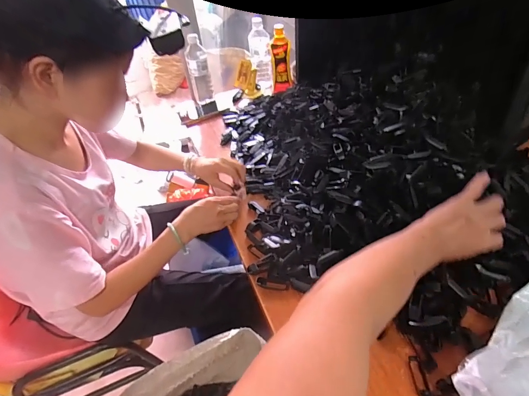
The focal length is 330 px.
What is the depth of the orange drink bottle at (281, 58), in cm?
105.8
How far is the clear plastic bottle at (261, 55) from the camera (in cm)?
109.7
